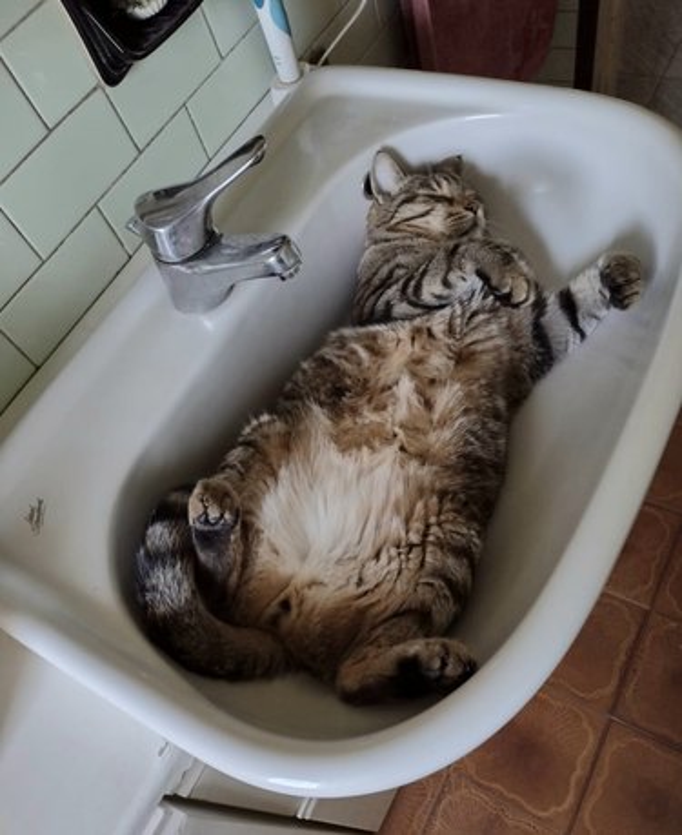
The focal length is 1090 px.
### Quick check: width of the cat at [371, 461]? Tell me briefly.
7.1 inches wide.

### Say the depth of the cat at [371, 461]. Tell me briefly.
It's about 33.0 inches away.

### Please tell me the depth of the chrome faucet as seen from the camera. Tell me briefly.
Somewhere near 29.7 inches.

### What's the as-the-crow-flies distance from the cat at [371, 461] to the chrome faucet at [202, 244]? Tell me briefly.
Close to 8.4 inches.

